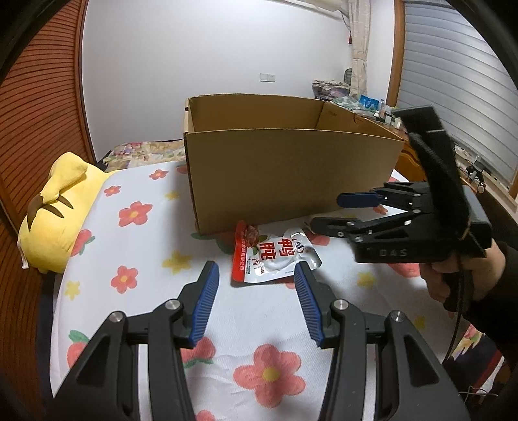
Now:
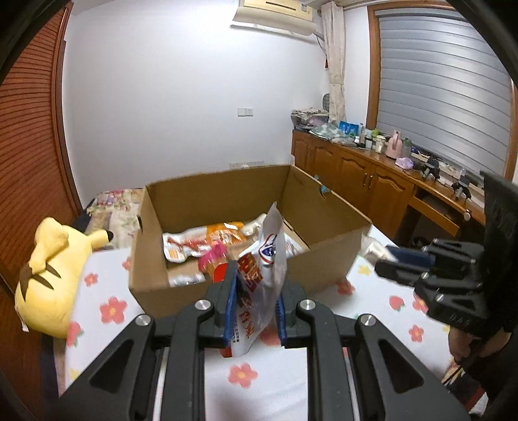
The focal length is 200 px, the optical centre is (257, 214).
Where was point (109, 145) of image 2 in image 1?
[128, 104]
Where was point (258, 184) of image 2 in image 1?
[294, 113]
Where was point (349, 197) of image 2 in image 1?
hidden
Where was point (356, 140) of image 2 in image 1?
[376, 114]
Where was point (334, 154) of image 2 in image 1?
hidden
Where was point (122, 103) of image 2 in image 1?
[143, 63]
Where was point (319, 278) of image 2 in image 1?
[359, 183]
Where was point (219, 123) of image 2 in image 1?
[241, 87]
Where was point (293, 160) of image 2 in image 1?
hidden
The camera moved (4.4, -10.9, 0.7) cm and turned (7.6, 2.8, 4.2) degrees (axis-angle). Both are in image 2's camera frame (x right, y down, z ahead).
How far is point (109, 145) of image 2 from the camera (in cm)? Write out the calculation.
In image 1: (128, 104)
Lens distortion: too large to triangulate
Depth: about 147.5 cm
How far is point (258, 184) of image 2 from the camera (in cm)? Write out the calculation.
In image 1: (294, 113)
Lens distortion: too large to triangulate
Depth: about 41.4 cm
